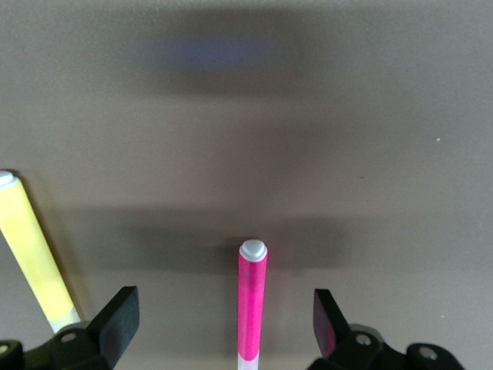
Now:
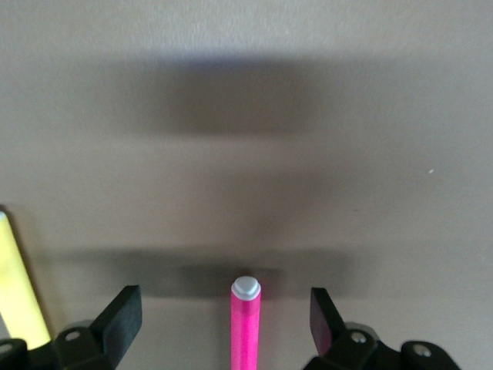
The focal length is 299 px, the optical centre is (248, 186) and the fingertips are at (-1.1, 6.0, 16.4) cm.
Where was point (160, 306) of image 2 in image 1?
[171, 269]
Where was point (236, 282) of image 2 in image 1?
[243, 245]
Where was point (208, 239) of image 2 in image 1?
[217, 203]
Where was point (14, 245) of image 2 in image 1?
[30, 210]
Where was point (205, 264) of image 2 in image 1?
[214, 227]
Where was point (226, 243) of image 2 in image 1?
[234, 207]
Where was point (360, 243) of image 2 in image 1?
[364, 210]
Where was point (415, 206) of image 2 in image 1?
[419, 172]
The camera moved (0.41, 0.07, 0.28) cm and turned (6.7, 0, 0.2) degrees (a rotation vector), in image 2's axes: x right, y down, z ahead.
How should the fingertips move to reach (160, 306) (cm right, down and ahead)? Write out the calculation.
Same point in image 1: (171, 269)
Lens distortion: small
With the camera's turn undone = (171, 269) rotated by (-6.7, 0, -0.2) degrees = (168, 308)
Parallax in x = 168 - 160 = 8 px, too small to triangulate
Estimated depth ≈ 17.0 cm
Right of the camera = (x - centre x) * depth / focal length = (160 - 248) * 17.0 / 299 = -5.0 cm
Down from the camera = (y - centre y) * depth / focal length = (306 - 186) * 17.0 / 299 = 6.8 cm
From the fingertips = (right, down, depth) - fingertips = (-5.0, 6.8, 17.0) - (-1.1, 6.0, 16.4) = (-3.9, 0.8, 0.6) cm
Between the fingers? maybe
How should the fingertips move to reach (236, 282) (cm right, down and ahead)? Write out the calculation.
Same point in image 1: (243, 245)
Lens distortion: small
With the camera's turn undone = (243, 245) rotated by (-6.7, 0, -0.2) degrees = (243, 282)
Parallax in x = 243 - 236 = 7 px, too small to triangulate
Estimated depth ≈ 16.0 cm
Right of the camera = (x - centre x) * depth / focal length = (236 - 248) * 16.0 / 299 = -0.6 cm
Down from the camera = (y - centre y) * depth / focal length = (282 - 186) * 16.0 / 299 = 5.1 cm
From the fingertips = (right, down, depth) - fingertips = (-0.6, 5.1, 16.0) - (-1.1, 6.0, 16.4) = (0.5, -0.9, -0.4) cm
Between the fingers? yes
